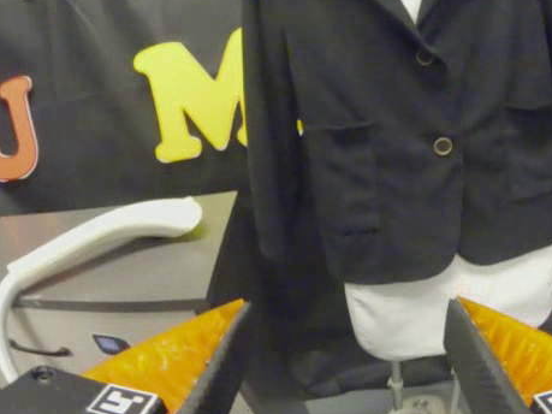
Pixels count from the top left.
How far does the grey cabinet @ x=104, y=282 lie from the point of view of this shot in cm? 40.2 cm
Measure the straight-line distance from the surface at x=443, y=226 to the grey cabinet @ x=104, y=282. Report lengths in cm. 42.2 cm
Work out which of the black jacket @ x=405, y=89 and the white mannequin torso @ x=402, y=317 is closer to the camera. the black jacket
How much more distant from the viewpoint is the surface at x=128, y=49 than the surface at x=455, y=184 in cm? 33.5 cm
Let me know the depth of the surface at x=266, y=72. Report lengths in cm. 49.7 cm
Can you tell how far the surface at x=517, y=116 is from the camera in cm? 43.0 cm
I want to know how far the surface at x=348, y=90 is from the camera. Report lengths in cm. 44.5 cm
